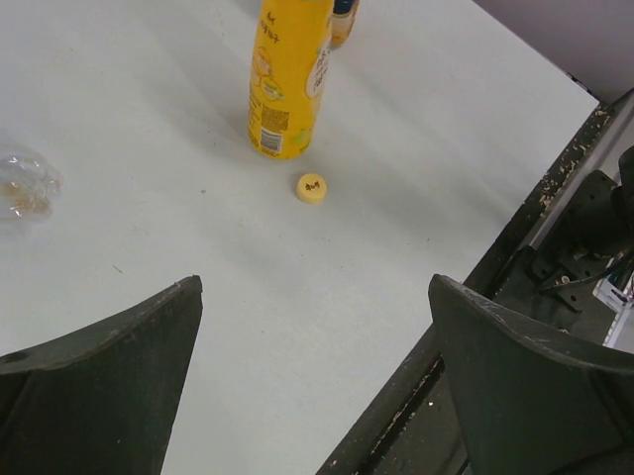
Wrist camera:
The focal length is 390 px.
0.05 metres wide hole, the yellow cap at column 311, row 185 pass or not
Yep.

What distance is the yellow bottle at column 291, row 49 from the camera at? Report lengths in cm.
29.1 centimetres.

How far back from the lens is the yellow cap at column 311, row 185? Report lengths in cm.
39.6 centimetres.

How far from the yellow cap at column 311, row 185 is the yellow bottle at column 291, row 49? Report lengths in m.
0.138 metres.

